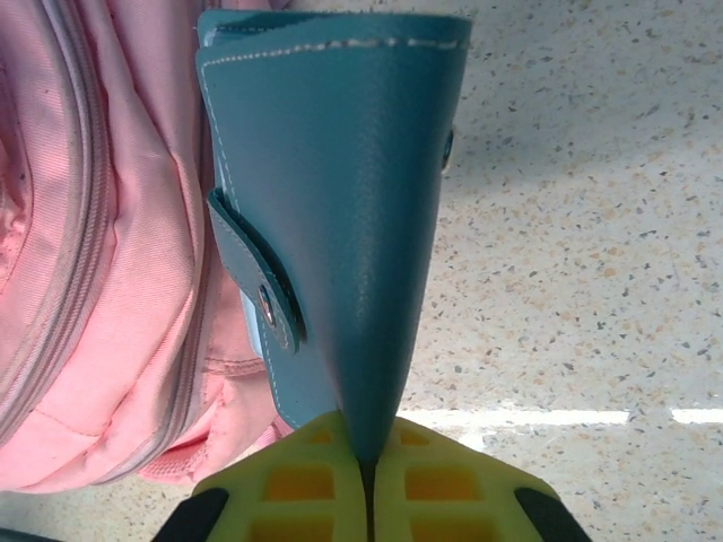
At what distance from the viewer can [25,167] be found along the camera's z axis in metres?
0.152

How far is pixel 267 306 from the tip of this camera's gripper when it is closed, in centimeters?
3.8

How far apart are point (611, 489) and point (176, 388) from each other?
0.646ft

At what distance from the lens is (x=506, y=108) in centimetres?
18.7

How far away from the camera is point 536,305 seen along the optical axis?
19.6 cm

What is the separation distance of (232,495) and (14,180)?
5.97 inches

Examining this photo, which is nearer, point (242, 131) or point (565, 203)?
point (242, 131)

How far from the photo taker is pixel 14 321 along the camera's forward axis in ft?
0.553

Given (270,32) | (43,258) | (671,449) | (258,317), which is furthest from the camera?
(671,449)

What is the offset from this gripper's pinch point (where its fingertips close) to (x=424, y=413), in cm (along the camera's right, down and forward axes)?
(3.0, 3.7, 13.7)

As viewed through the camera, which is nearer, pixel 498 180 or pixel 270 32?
pixel 270 32

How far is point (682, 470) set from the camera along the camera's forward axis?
0.594 ft

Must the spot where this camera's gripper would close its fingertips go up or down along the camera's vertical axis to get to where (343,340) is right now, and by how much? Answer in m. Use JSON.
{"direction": "up", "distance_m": 0.024}

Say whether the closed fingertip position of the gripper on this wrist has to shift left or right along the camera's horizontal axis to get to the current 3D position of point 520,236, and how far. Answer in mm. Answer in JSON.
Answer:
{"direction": "right", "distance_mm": 67}

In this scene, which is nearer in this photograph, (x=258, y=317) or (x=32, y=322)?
(x=258, y=317)

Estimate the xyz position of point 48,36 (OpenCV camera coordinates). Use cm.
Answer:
(-10.9, -8.3, 15.1)

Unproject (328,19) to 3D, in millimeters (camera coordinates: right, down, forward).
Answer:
(-4, -31, 53)

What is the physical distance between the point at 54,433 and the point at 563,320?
23.9 cm

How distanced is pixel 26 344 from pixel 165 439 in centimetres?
7.0

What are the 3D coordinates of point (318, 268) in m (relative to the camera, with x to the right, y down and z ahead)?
(-0.007, -0.001, 0.072)

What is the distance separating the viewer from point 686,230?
167mm

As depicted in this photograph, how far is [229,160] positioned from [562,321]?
158mm

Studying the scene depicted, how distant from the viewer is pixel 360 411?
0.075 meters

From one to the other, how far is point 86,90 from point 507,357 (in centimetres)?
20.1

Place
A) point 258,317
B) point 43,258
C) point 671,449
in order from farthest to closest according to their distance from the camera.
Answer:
point 671,449, point 43,258, point 258,317

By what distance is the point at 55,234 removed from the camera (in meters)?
0.158

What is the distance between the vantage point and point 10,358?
0.175m
